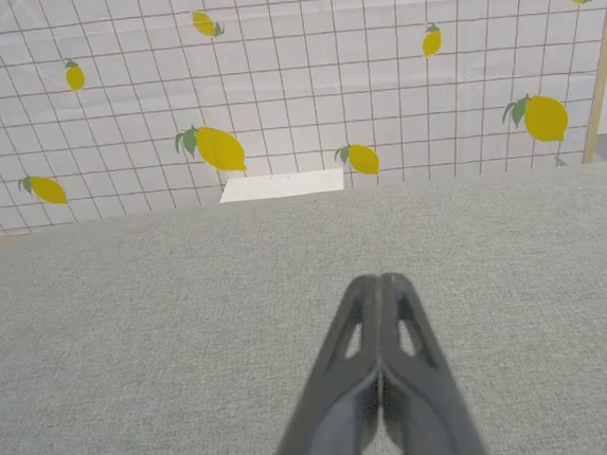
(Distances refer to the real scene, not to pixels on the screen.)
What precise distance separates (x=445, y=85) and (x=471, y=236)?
0.61 meters

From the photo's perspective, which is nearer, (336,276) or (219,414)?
(219,414)

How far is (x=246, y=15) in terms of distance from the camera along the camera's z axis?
2.807 feet

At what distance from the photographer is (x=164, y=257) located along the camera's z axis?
15.84 inches

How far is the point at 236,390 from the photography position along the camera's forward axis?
273mm

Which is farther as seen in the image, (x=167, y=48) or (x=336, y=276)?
(x=167, y=48)

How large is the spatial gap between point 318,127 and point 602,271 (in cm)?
70.5

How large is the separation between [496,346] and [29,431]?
251mm

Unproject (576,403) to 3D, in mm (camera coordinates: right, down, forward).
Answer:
(128, 83, 226)

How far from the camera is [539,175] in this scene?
1.442 feet

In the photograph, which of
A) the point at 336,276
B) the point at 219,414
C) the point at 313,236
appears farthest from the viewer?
the point at 313,236

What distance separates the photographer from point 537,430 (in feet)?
0.72

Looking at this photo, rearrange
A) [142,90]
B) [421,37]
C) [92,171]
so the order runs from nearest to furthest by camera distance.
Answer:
[421,37]
[142,90]
[92,171]

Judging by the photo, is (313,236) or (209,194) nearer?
(313,236)

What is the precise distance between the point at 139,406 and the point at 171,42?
0.74m

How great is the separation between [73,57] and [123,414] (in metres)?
0.79

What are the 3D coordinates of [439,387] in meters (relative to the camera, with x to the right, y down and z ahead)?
(0.020, 0.024, 0.073)

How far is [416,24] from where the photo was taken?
2.781ft

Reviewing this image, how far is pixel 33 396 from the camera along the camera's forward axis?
0.30m

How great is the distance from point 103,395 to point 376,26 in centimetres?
74.1

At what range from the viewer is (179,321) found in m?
0.33

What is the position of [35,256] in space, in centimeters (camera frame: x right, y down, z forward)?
(-22.3, 2.5, 45.3)

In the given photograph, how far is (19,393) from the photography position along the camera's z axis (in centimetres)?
30.6
